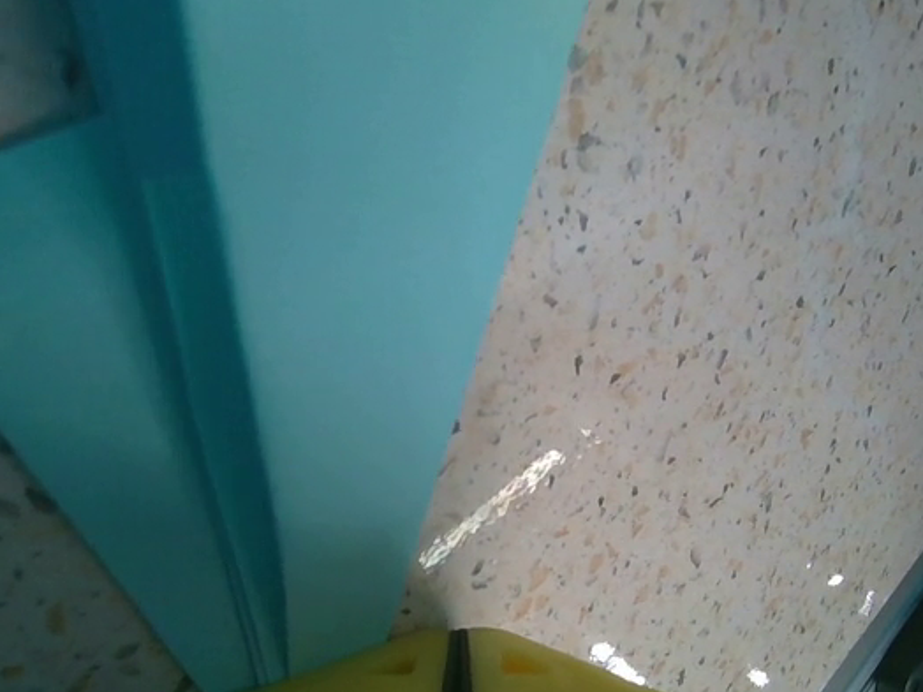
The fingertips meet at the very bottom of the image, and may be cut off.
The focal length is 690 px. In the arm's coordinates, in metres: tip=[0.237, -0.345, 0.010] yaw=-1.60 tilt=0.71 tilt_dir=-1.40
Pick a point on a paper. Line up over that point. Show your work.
Paper: at (360, 250)
Where the gripper would land: (450, 654)
Error right in the picture ≈ -0.010 m
Error up in the picture ≈ 0.055 m
Picture right, in the arm's axes = (cos(yaw), sin(yaw)) = (cos(-1.60), sin(-1.60)) = (-0.029, -1.000)
Picture up, in the arm's axes = (-sin(yaw), cos(yaw)) = (1.000, -0.029)
Move = error right × picture right + error up × picture up = -0.010 × (-0.029, -1.000) + 0.055 × (1.000, -0.029) = (0.055, 0.008) m
Target = tip + move = (0.237, -0.345) + (0.055, 0.008) = (0.292, -0.337) m
Length of the move = √(0.055² + 0.008²) = 0.056 m
Lined up before moving (within 0.02 m)? 0.056 ≥ 0.02, so no
